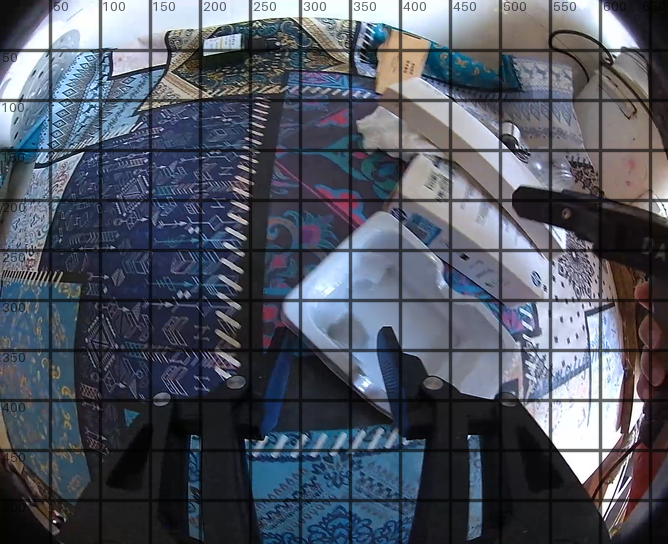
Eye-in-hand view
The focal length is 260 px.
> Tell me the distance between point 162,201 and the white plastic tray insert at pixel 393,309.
0.159 meters
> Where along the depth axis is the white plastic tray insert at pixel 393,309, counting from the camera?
0.132 meters
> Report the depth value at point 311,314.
0.101 meters
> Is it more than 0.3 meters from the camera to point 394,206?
nope
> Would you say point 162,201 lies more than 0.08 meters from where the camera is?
yep
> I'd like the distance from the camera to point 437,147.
0.136 meters
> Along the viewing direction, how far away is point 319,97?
0.193 meters
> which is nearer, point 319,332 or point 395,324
point 319,332
